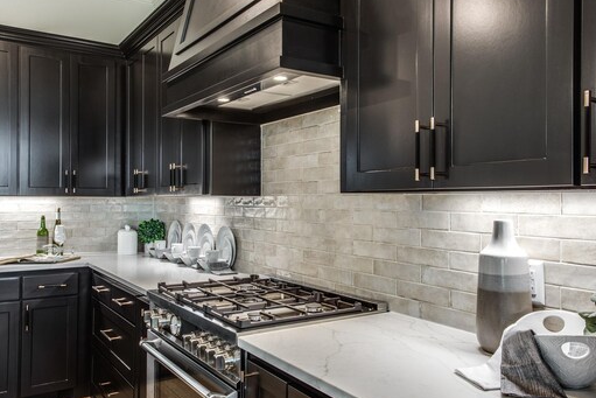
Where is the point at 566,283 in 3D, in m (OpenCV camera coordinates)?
(0.74, 0.23, 1.36)

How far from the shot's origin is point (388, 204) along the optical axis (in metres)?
1.95

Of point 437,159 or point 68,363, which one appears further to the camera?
point 68,363

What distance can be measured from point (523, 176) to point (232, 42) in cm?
119

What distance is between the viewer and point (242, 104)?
242cm

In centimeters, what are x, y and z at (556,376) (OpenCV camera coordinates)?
(59, 40, 113)

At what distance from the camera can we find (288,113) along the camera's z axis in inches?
97.1

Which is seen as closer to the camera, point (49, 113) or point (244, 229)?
point (244, 229)

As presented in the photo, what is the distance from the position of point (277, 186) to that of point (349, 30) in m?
1.12

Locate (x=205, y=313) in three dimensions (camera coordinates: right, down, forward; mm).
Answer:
(-333, 412, 1789)

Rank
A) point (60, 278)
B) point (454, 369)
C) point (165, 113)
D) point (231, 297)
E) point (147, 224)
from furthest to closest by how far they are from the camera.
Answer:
point (147, 224)
point (60, 278)
point (165, 113)
point (231, 297)
point (454, 369)

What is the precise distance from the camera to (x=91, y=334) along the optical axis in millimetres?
3309

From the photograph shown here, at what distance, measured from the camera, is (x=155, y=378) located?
2.21m

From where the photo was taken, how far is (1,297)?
310cm

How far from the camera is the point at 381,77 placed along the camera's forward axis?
1521 millimetres

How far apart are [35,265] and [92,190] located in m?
0.71

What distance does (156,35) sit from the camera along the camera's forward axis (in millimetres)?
3140

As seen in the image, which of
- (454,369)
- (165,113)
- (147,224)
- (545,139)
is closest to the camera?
(545,139)

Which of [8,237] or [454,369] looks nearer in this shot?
[454,369]

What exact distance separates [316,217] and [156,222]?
1952 mm

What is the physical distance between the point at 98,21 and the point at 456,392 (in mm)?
3911

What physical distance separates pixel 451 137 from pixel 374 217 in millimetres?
766

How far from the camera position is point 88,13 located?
390cm
